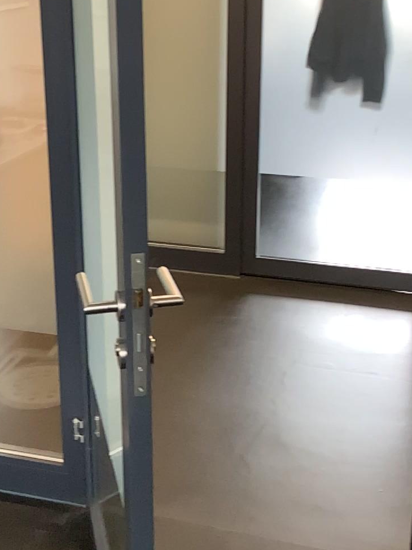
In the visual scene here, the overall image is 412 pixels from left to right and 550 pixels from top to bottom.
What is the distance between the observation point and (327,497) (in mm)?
2695

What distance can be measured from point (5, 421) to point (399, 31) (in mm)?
2253

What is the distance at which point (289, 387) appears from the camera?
10.9ft

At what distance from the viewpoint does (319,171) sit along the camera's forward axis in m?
4.08

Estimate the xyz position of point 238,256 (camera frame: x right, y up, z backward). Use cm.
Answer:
(16, 9, -431)

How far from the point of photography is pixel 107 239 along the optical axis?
2392 millimetres

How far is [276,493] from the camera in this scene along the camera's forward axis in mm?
2717

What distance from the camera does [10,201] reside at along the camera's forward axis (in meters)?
2.43

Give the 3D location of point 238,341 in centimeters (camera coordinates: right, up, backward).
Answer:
(13, -27, -368)

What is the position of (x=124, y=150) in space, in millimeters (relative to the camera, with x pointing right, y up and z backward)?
(-128, 195, -1400)

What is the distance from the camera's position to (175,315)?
154 inches

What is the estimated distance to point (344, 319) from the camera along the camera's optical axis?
3.87 meters

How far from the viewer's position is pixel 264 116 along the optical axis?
4.04m
